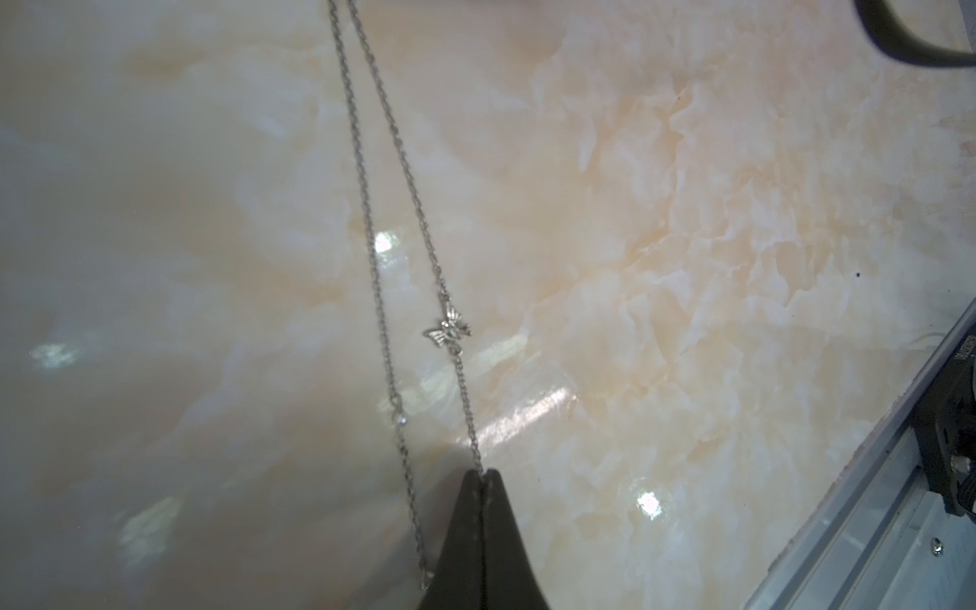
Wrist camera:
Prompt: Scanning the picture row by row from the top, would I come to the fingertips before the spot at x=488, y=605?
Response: Yes.

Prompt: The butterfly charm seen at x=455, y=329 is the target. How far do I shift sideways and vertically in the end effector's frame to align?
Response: 0.3 in to the left / 1.4 in up.

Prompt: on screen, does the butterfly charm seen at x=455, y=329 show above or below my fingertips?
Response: Above.

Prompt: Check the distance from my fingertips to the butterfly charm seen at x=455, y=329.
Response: About 1.7 in.

